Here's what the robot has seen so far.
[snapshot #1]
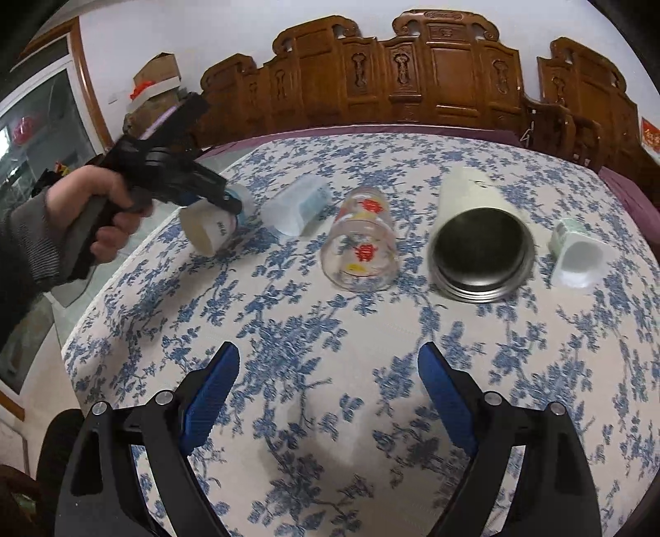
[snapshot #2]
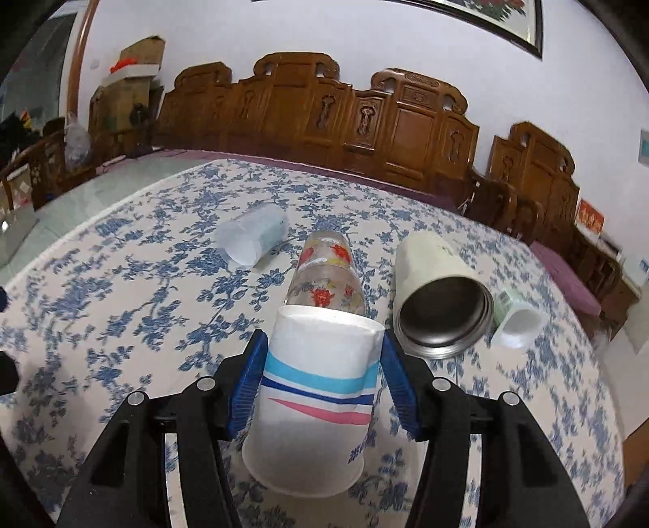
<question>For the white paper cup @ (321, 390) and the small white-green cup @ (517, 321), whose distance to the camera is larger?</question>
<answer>the small white-green cup</answer>
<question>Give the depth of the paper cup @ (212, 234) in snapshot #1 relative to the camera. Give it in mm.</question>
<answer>approx. 270 mm</answer>
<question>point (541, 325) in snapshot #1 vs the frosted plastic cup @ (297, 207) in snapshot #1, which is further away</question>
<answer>the frosted plastic cup @ (297, 207) in snapshot #1</answer>
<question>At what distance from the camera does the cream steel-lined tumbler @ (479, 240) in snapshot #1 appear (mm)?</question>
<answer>approx. 191 mm</answer>
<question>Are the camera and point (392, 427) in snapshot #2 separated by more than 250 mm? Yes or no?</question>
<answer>no</answer>
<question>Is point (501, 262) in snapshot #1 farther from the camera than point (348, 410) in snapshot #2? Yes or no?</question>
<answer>yes</answer>
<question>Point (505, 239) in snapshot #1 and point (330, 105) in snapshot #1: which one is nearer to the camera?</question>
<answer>point (505, 239) in snapshot #1</answer>
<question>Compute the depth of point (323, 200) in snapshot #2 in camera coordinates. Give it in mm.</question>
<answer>approx. 494 mm</answer>
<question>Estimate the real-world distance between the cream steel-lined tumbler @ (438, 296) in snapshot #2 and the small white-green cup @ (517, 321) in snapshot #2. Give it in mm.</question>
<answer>approx. 117 mm</answer>
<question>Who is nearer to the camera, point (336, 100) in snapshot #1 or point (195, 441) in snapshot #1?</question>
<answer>point (195, 441) in snapshot #1</answer>
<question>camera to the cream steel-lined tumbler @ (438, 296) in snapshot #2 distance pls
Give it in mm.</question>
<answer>approx. 218 mm</answer>
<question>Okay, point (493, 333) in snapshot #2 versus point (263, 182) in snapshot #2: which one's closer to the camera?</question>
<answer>point (493, 333) in snapshot #2</answer>
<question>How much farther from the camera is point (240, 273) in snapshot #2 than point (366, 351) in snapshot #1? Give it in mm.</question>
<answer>78 mm</answer>
